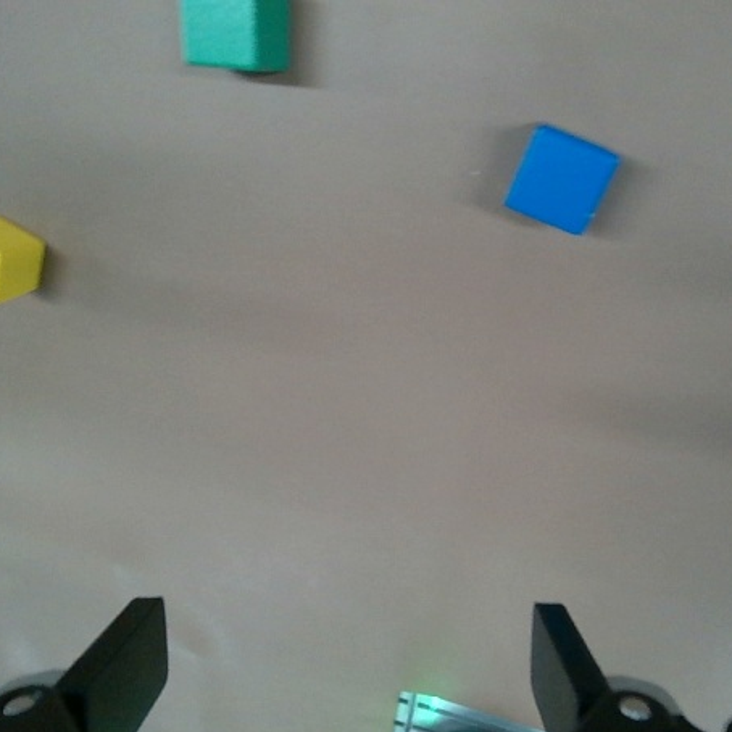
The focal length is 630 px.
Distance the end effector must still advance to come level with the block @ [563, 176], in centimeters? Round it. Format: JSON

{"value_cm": 22}

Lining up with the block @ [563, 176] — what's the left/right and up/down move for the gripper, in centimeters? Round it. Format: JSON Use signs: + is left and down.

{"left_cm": -11, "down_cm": -16}

